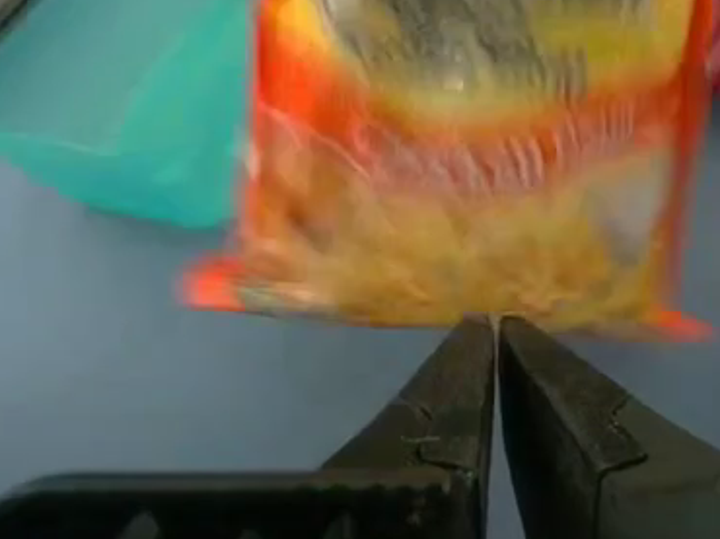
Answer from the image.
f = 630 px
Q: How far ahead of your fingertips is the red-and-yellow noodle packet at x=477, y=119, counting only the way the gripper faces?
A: 1.9 in.
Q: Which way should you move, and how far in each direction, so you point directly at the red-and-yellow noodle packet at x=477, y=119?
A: 0.0 in left / 1.2 in up.
